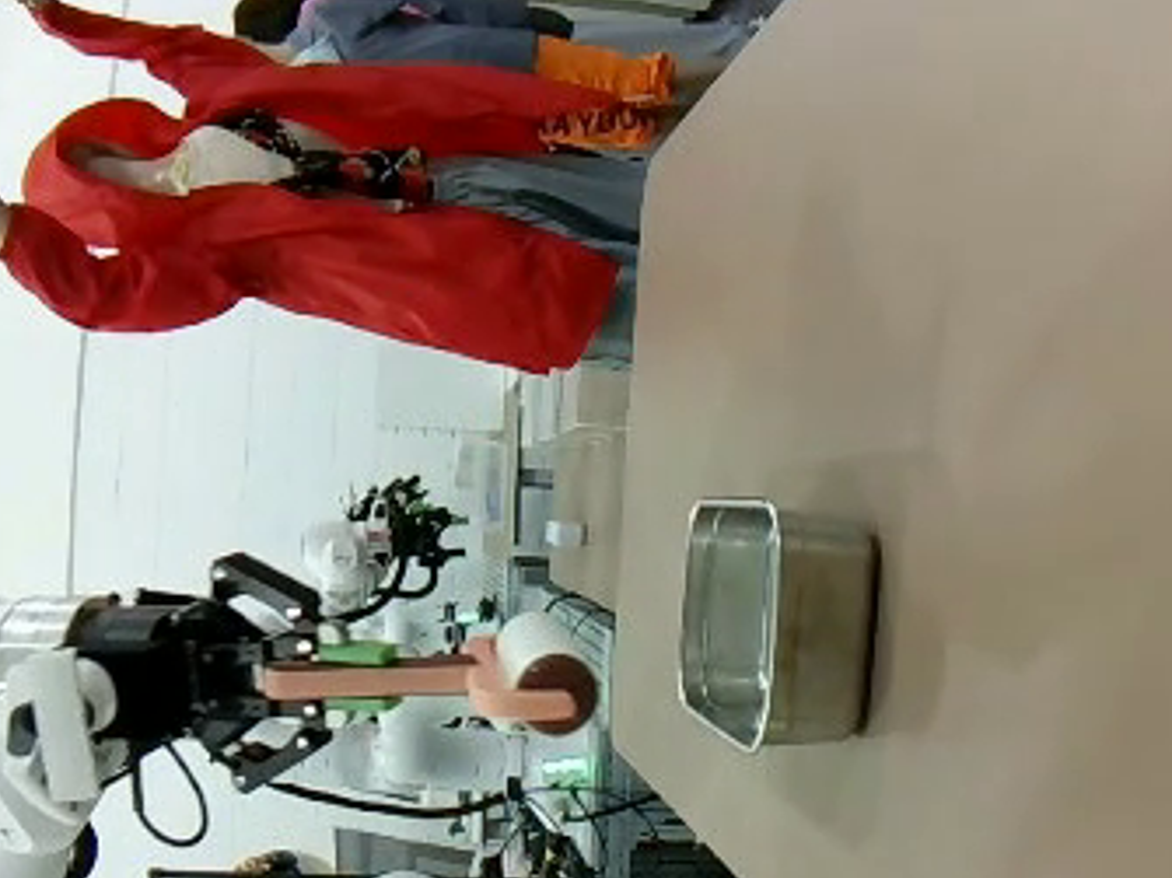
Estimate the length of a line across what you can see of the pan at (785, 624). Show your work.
True size ≈ 11.6 cm
Opposite edges: (769, 745), (786, 507)
Size in the image = sqrt((786 - 769)^2 + (745 - 507)^2) = 239 px
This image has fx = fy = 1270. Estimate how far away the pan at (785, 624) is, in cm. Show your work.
Distance = focal length * true size / size in the image = 1270 * 11.6 / 239 = 61.6 cm
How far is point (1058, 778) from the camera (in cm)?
43.8
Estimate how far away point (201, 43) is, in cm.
181.7
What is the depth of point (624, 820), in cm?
221.0
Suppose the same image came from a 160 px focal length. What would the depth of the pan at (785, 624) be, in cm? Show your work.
Distance = focal length * true size / size in the image = 160 * 11.6 / 239 = 7.8 cm
